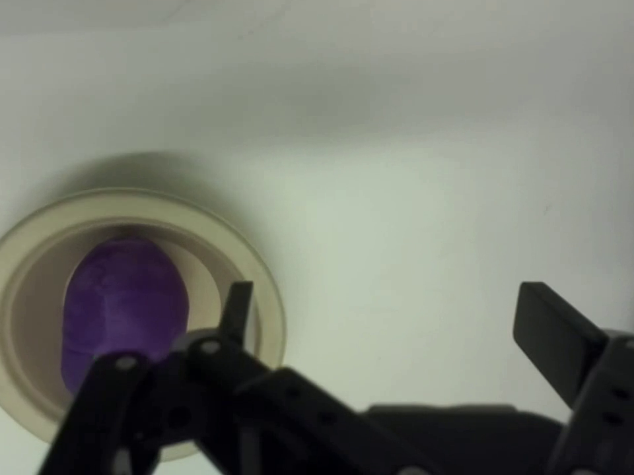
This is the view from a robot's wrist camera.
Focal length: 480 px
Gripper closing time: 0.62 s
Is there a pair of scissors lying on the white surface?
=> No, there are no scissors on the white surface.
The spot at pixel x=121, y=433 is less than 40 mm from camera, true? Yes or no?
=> No
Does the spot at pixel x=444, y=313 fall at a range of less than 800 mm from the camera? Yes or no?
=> Yes
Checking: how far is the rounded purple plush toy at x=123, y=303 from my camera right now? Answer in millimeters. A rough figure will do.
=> I'd estimate 219 mm.
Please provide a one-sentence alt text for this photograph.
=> A rounded purple object rests in a cream-coloured round dish on a white surface, with black gripper parts in the foreground.
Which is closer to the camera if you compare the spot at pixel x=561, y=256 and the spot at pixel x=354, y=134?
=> The nearer one is the spot at pixel x=354, y=134.
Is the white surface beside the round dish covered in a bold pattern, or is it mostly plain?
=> Mostly plain
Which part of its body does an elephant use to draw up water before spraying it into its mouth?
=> An elephant uses its trunk to draw up water.
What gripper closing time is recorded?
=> 0.62 s
